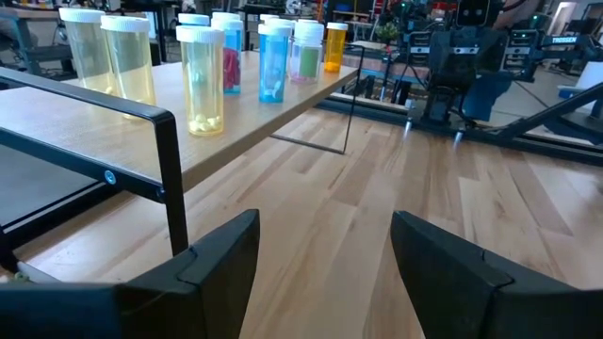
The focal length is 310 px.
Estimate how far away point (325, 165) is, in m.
0.499
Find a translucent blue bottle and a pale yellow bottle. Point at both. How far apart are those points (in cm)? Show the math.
Translucent blue bottle: at (275, 34), depth ≈ 24.6 cm
Pale yellow bottle: at (202, 39), depth ≈ 16.4 cm
Offset across the image ≈ 5.1 cm
Depth offset = 24.6 − 16.4 = 8.2 cm
Straight-line distance = √(offset across the image² + depth offset²) = √(5.1² + 8.2²) = 9.7 cm
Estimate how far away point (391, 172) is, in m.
0.497
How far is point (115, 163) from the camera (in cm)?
15.1
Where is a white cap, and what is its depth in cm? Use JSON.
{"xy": [120, 24], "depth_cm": 17.7}
